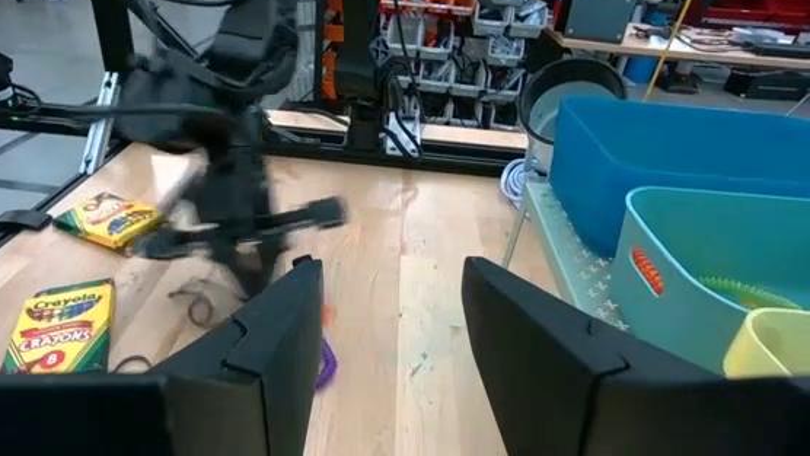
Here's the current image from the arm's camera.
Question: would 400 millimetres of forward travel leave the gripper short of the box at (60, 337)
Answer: nope

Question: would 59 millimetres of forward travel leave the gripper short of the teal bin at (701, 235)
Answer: yep

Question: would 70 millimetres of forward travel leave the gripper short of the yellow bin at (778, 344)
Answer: nope

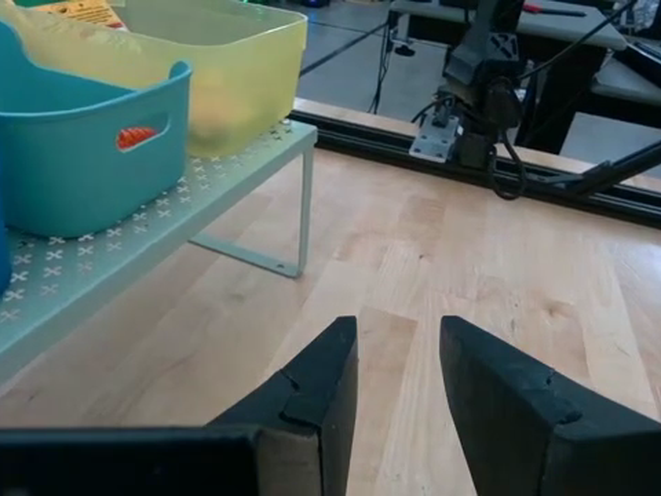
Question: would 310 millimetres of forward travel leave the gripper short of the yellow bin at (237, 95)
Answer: nope

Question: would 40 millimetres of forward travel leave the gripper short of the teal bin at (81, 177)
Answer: yep

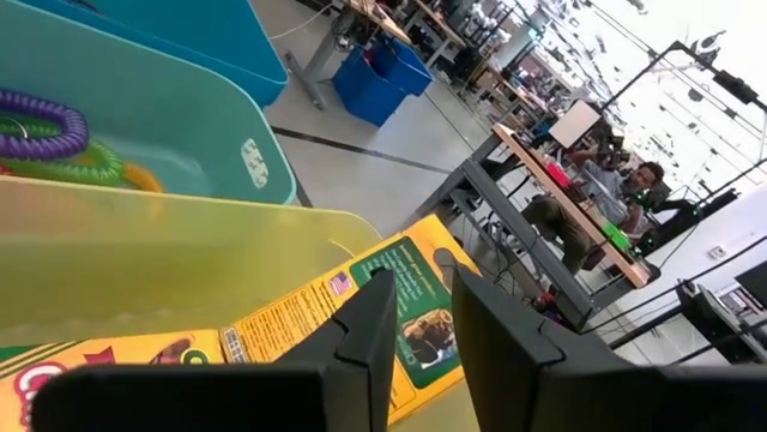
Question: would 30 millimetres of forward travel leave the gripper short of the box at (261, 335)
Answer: yep

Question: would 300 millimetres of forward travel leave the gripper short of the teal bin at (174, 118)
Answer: nope

